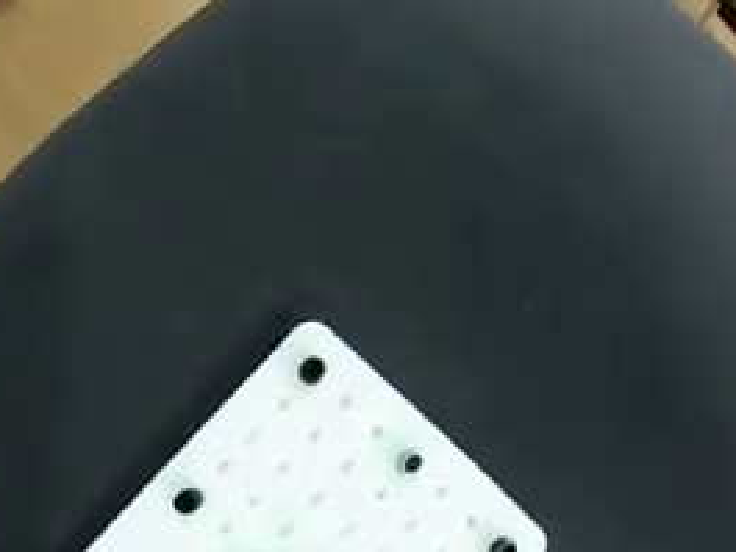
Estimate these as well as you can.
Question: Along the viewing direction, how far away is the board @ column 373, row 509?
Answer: 24.5 cm

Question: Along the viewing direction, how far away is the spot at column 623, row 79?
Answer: 34.0 cm

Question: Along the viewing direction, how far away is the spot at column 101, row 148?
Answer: 29.6 cm

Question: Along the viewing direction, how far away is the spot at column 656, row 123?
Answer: 33.2 cm

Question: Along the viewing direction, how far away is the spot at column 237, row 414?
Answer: 25.3 cm

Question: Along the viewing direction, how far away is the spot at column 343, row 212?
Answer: 29.2 cm

